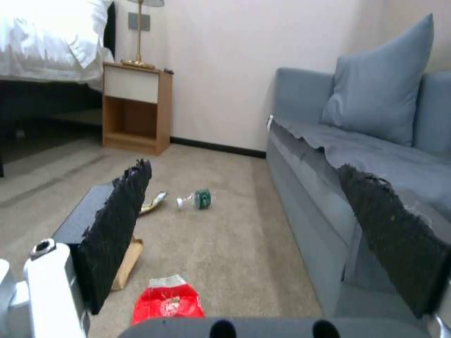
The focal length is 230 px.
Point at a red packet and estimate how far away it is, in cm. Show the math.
Location: (167, 301)
Edge pixels: (135, 302), (198, 294)
Span in the image = √((198 - 135)² + (302 - 294)²) = 64 px
Physical span ≈ 14.4 cm
Distance from the camera = focal length · physical span / span in the image = 230 · 14.4 / 64 = 51.8 cm
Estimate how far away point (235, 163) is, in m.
1.754
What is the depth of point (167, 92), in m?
1.755
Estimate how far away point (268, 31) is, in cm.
182.3
